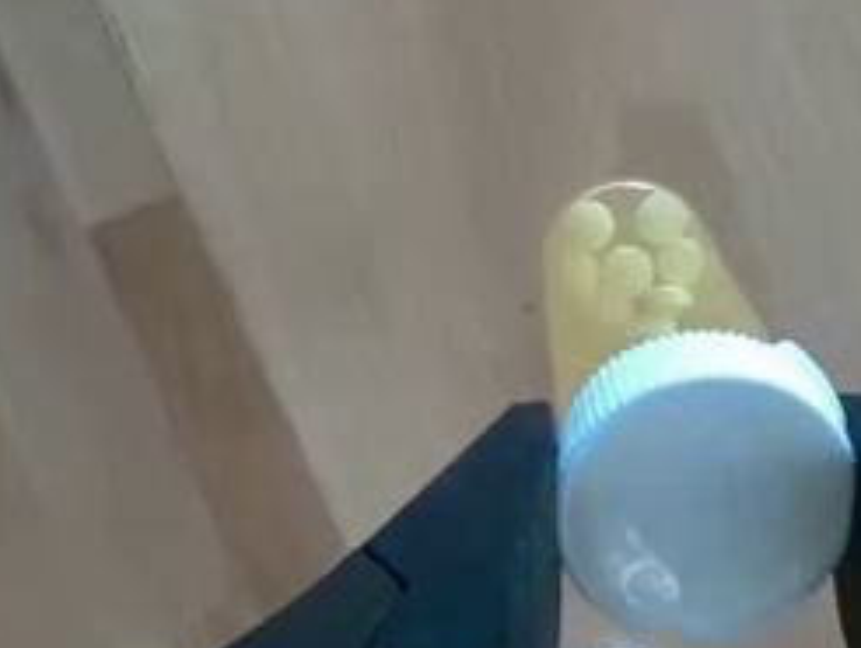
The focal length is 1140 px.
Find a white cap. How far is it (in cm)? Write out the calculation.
Position in the image: (705, 467)
Edges: (707, 334), (707, 635)
Size in pixels = 635 − 334 = 301 px
Real size ≈ 2.6 cm
Depth = focal length × real size ÷ size in pixels = 1140 × 2.6 ÷ 301 = 9.8 cm
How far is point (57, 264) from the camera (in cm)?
31.9
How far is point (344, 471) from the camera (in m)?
0.18
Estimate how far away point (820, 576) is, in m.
0.10
